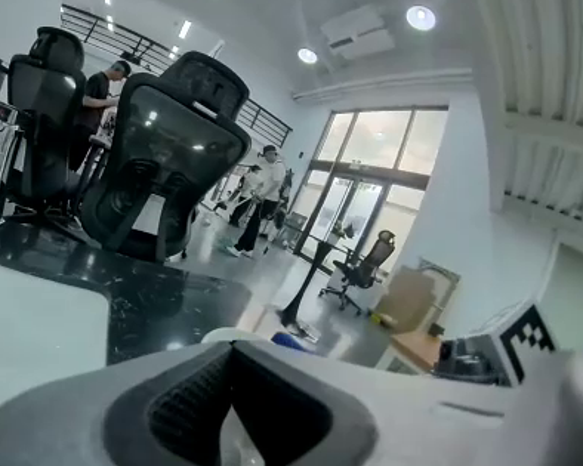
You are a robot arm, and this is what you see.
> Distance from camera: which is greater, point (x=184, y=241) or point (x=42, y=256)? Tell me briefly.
Point (x=184, y=241) is the farther one.
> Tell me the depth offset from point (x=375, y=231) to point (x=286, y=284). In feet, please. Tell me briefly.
About -5.7 feet.
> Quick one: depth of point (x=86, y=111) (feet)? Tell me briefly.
Somewhere near 4.8 feet.
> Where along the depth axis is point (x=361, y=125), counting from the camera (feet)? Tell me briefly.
Somewhere near 17.1 feet.
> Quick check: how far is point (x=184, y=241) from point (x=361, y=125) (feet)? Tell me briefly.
About 18.1 feet apart.
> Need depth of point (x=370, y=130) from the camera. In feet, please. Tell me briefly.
16.5 feet, roughly.
